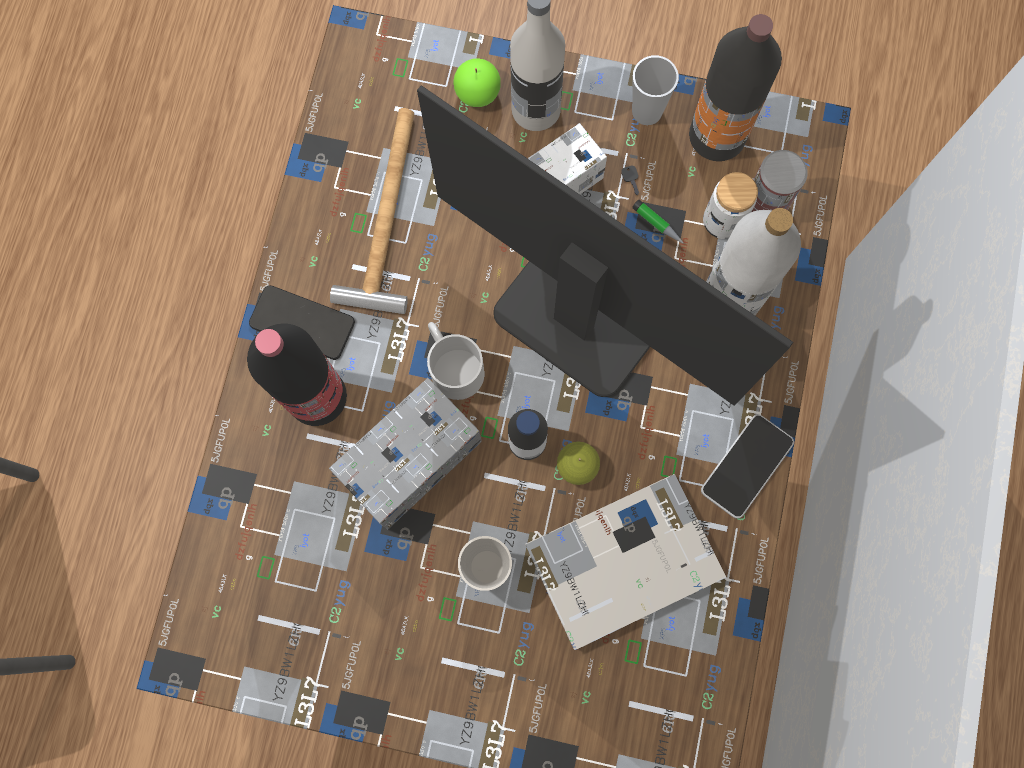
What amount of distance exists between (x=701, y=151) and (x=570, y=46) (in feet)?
2.81

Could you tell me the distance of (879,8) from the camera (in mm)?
2408

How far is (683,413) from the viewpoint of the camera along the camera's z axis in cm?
157.4

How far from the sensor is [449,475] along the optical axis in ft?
5.11

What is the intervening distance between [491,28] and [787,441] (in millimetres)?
1291

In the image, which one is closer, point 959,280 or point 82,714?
point 959,280

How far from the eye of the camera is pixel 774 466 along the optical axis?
1548mm

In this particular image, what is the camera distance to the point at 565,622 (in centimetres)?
149.0

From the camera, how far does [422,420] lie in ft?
4.87

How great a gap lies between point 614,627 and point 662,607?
0.07 metres

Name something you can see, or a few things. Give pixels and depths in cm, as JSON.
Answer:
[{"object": "phone", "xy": [306, 316], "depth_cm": 160.3}, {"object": "monitor", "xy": [590, 273], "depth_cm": 132.9}]

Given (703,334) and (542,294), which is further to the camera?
(542,294)

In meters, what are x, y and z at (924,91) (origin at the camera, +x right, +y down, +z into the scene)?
(0.895, -0.634, 2.363)

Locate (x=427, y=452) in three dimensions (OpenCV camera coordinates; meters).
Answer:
(-0.114, 0.093, 1.476)

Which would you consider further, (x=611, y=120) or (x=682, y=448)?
(x=611, y=120)

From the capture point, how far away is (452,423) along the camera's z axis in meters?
1.48

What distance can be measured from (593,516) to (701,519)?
0.16 metres

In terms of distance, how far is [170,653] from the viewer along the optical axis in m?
1.51
